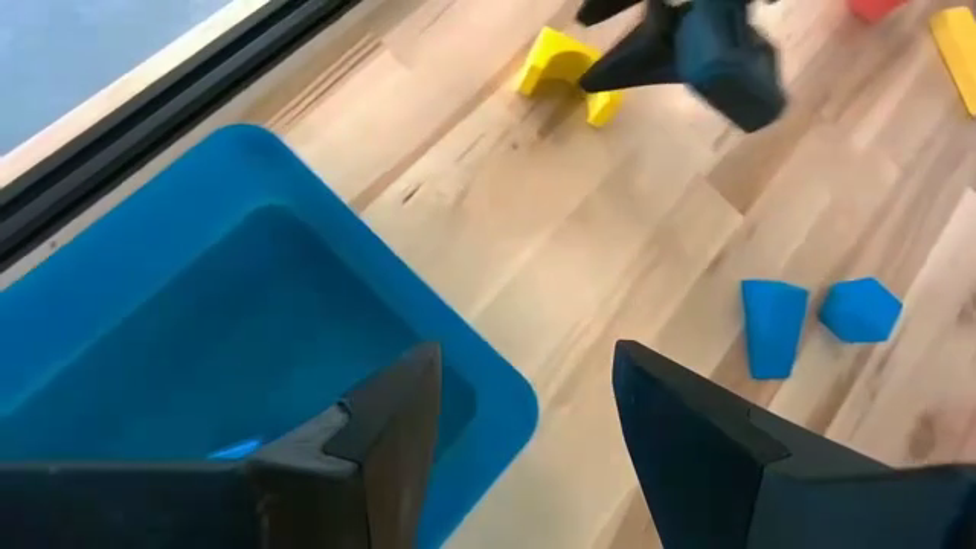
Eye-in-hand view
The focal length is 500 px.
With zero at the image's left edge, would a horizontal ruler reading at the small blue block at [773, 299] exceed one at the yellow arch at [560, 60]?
yes
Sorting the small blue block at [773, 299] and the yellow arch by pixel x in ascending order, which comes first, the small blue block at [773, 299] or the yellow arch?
the yellow arch
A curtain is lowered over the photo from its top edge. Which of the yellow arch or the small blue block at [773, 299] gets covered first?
the yellow arch
